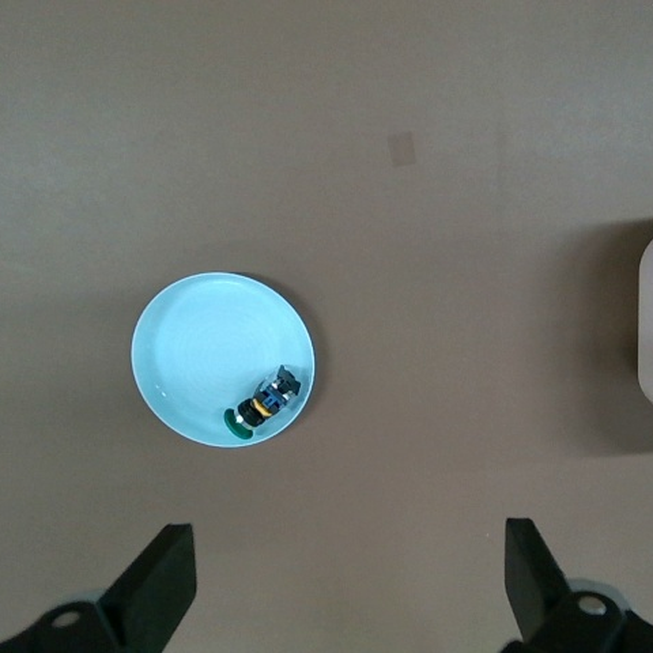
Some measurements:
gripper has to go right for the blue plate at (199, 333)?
no
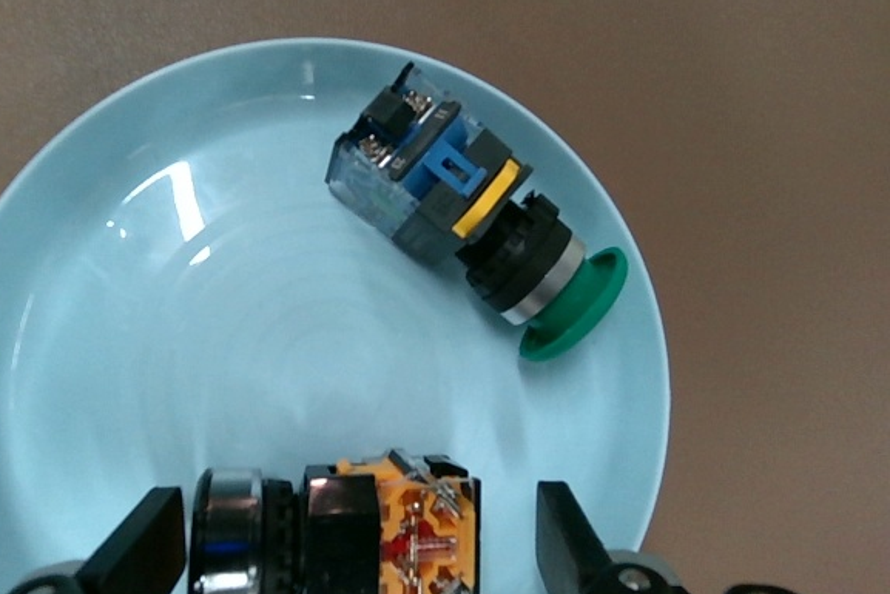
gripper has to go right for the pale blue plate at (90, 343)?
no
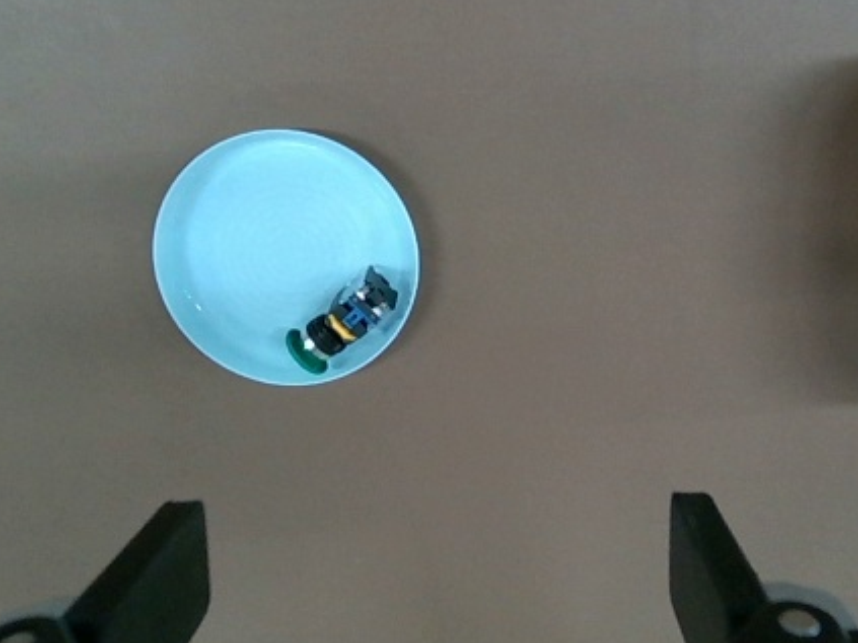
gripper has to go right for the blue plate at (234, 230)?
no
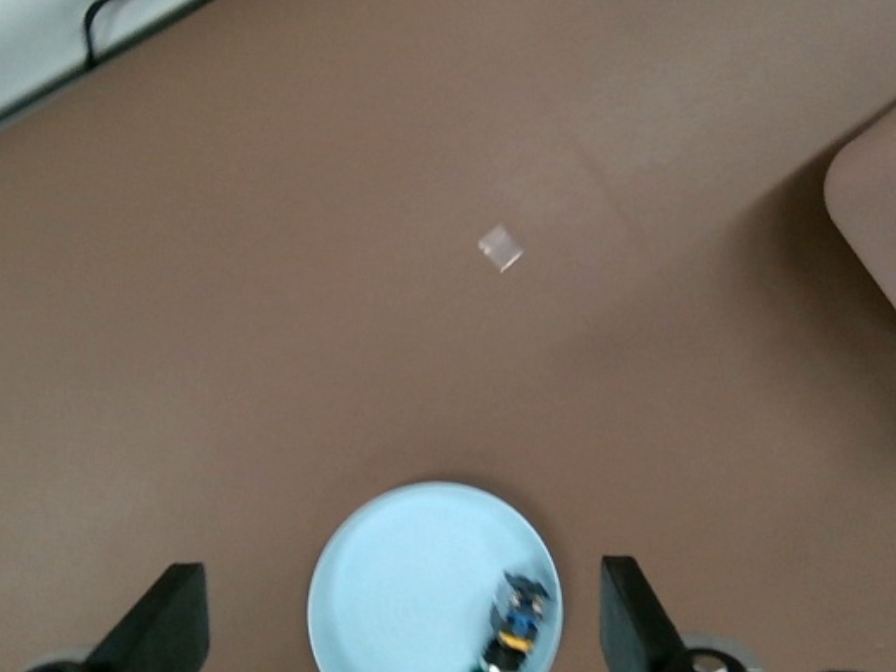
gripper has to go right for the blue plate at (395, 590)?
no
